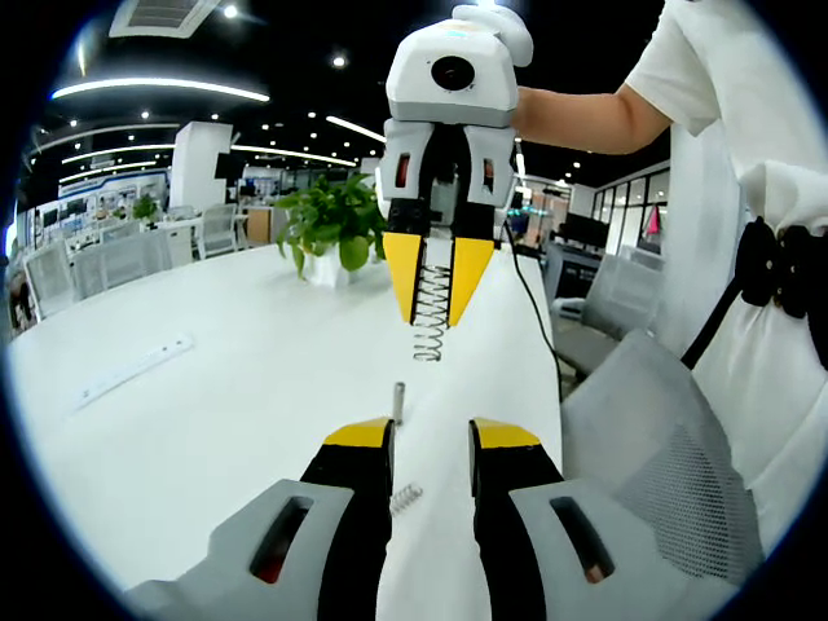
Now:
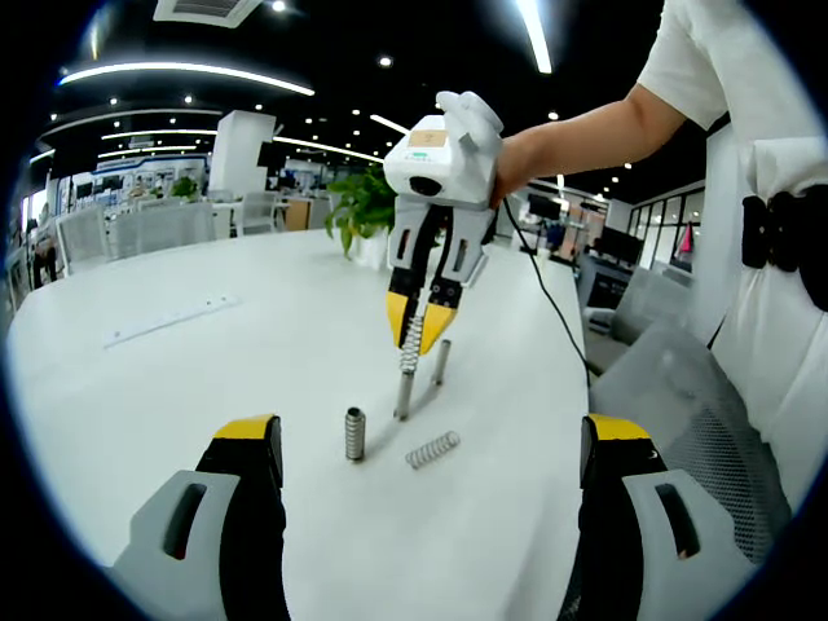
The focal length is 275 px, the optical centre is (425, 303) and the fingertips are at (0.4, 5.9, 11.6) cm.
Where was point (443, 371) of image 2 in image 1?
[401, 414]
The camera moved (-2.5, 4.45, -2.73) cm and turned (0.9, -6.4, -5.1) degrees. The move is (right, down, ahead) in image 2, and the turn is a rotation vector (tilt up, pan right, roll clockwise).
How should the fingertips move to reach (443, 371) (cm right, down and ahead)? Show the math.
Match in image 1: (401, 414)
Lens distortion: too large to triangulate
Depth by eye ~ 32.4 cm
Right of the camera ~ 2.1 cm
Down from the camera ~ 8.2 cm
From the fingertips = (right, down, depth) - fingertips = (2.1, 8.2, 32.4) - (0.4, 5.9, 11.6) = (1.7, 2.3, 20.8) cm
Between the fingers? no
